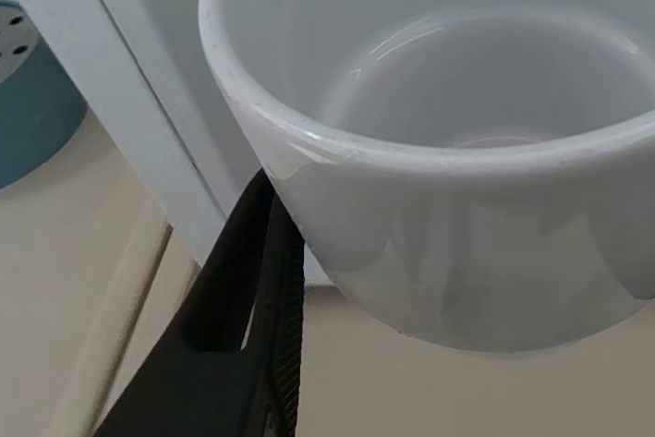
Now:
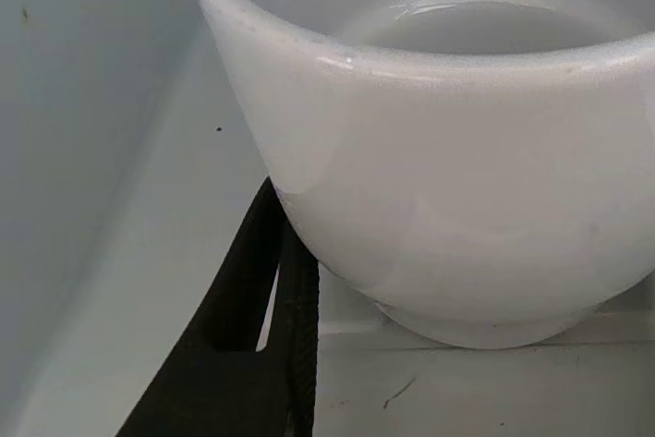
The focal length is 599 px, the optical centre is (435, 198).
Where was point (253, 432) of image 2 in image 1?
on the gripper
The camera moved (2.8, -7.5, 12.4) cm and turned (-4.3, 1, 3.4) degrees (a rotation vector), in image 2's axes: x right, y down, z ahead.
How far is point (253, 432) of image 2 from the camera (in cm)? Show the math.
Match in image 1: it moves with the camera, so can't triangulate
Depth ≈ 6.5 cm
